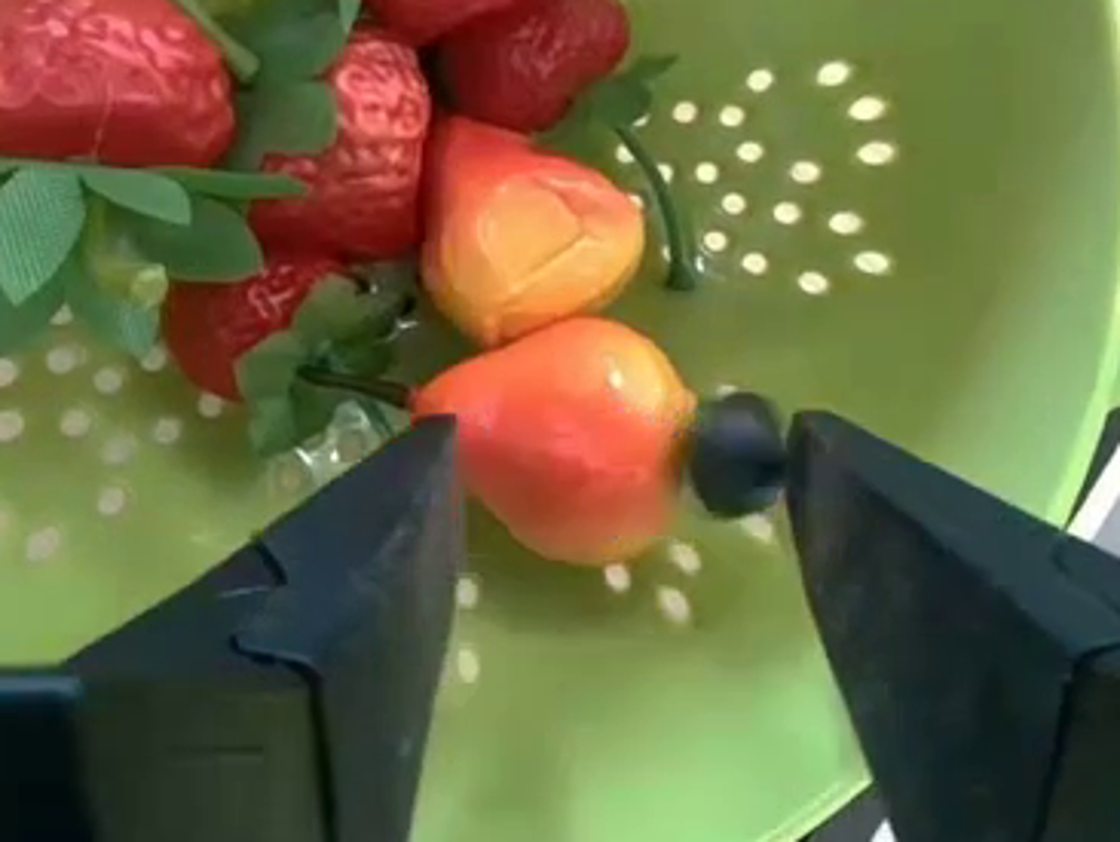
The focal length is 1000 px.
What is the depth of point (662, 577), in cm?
14.0
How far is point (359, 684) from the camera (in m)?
0.070
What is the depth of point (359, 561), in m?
0.073
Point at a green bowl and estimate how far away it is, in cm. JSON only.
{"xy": [959, 212], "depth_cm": 13.2}
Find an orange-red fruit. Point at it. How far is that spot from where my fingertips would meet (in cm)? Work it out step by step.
Where the fingertips would meet: at (647, 470), depth: about 10.9 cm
Orange-red fruit: at (558, 433), depth: about 12.1 cm
Ahead = object depth - fingertip depth = 12.1 - 10.9 = 1.2 cm
Right of the fingertips: about -0.9 cm
Down from the fingertips: about -0.2 cm
Total distance = sqrt(ahead^2 + right^2 + down^2) = sqrt(1.2^2 + (-0.9)^2 + (-0.2)^2) = 1.5 cm
